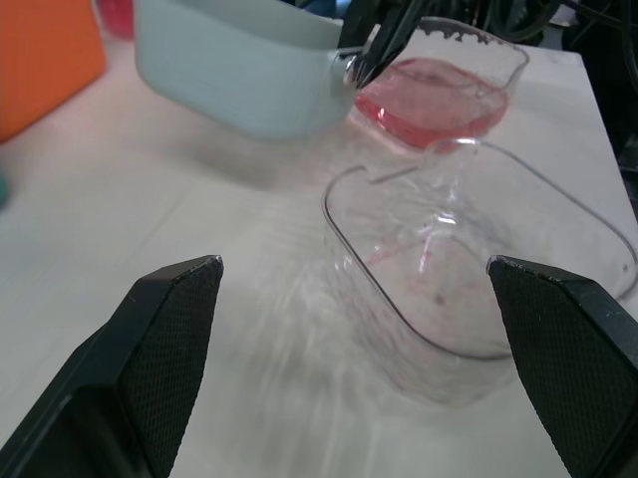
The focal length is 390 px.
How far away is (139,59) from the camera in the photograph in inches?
10.79

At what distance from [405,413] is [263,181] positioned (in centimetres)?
23.2

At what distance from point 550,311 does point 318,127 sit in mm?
225

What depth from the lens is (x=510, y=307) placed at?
3.57 inches

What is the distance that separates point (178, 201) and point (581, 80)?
0.563 meters

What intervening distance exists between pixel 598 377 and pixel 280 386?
195mm

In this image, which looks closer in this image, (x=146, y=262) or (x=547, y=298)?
(x=547, y=298)

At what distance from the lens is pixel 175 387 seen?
0.231 feet

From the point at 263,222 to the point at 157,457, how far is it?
0.269m

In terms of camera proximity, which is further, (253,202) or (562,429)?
(253,202)

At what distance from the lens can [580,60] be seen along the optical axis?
0.591 m

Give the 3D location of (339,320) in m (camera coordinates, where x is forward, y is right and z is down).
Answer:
(0.266, 0.013, 0.056)

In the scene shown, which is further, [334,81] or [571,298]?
[334,81]

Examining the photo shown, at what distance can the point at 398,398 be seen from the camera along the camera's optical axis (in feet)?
0.753

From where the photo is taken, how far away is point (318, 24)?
1.053ft

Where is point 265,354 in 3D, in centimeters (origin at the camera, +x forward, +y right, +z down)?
(24.7, -3.5, 7.3)

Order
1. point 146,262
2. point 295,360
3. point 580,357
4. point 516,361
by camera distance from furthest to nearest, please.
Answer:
point 146,262
point 295,360
point 516,361
point 580,357

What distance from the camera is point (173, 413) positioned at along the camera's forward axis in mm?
69

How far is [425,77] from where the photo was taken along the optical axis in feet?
1.572

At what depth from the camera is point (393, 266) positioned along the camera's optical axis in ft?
0.986

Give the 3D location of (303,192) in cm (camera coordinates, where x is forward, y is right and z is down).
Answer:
(35.5, -1.5, -4.1)

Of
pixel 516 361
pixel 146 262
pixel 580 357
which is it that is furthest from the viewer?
pixel 146 262

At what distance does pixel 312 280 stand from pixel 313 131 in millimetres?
106
